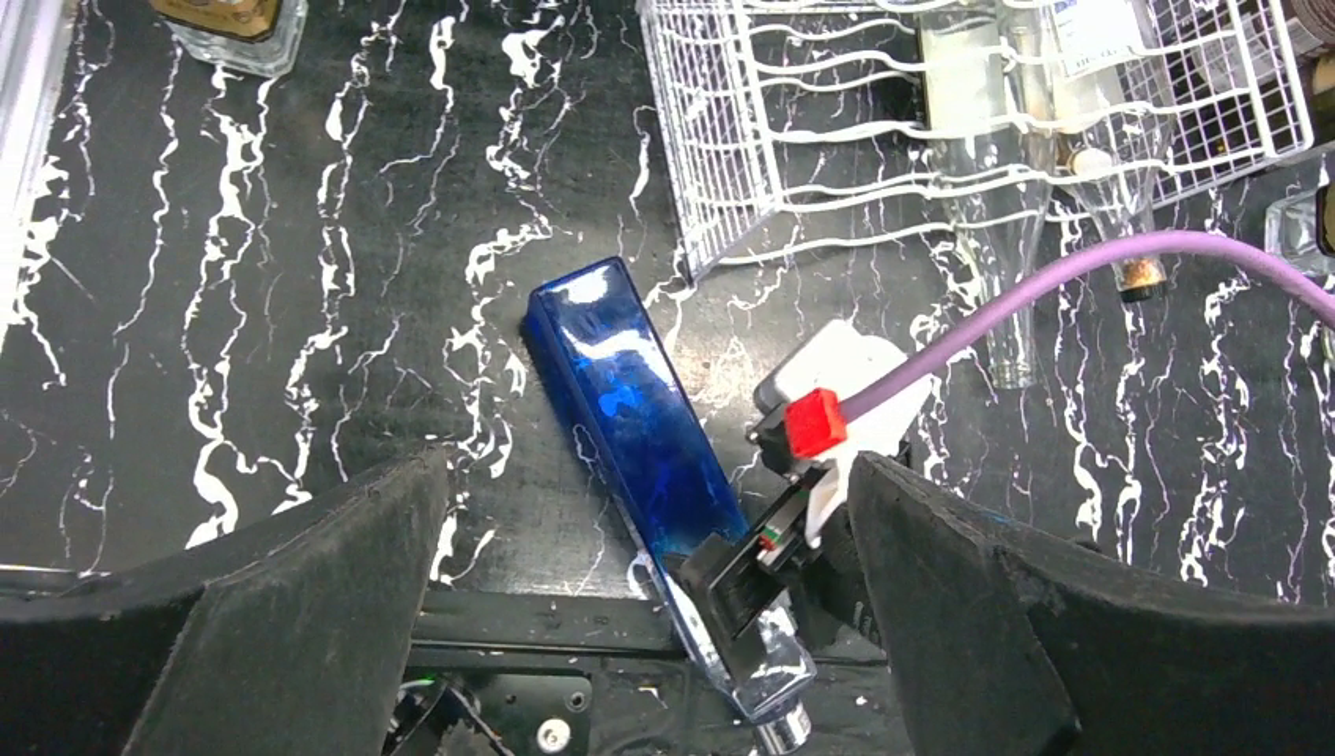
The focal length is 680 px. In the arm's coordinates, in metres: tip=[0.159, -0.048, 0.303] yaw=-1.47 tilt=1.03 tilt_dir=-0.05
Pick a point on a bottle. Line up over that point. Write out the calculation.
Bottle: pixel (238, 35)
Where the gripper would land: (538, 474)
Offset right in the image: about -0.176 m
Offset up in the image: about 0.243 m
Image right, in the arm's axes = (cos(yaw), sin(yaw)) = (cos(-1.47), sin(-1.47)) = (0.101, -0.995)
Image up, in the arm's axes = (-sin(yaw), cos(yaw)) = (0.995, 0.101)
Move = offset right * image right + offset up * image up = -0.176 * (0.101, -0.995) + 0.243 * (0.995, 0.101) = (0.224, 0.200) m
Target = tip + move = (0.159, -0.048) + (0.224, 0.200) = (0.383, 0.152) m
Distance to move = sqrt(0.224^2 + 0.200^2) = 0.300 m
Lined up before moving (within 0.02 m)? 0.300 >= 0.02, so no
